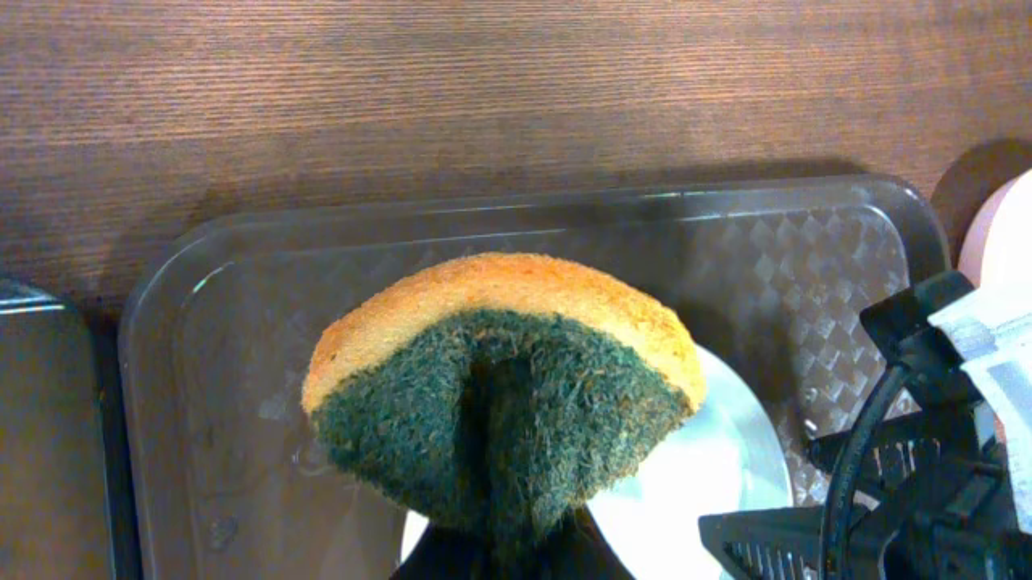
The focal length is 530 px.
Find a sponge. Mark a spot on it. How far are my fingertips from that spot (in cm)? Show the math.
Where the fingertips would meet: at (512, 476), depth ≈ 9.5 cm
Sponge: at (503, 381), depth ≈ 7.3 cm
Forward = object depth - fingertip depth = 7.3 - 9.5 = -2.2 cm
Right of the fingertips ≈ -0.1 cm
Down from the fingertips ≈ -2.1 cm
Total distance = √(forward² + right² + down²) = √((-2.2)² + (-0.1)² + (-2.1)²) = 3.0 cm
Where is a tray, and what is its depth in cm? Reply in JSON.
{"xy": [768, 256], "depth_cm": 28.6}
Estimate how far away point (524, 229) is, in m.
0.247
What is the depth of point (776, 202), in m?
0.286
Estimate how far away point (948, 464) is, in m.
0.172
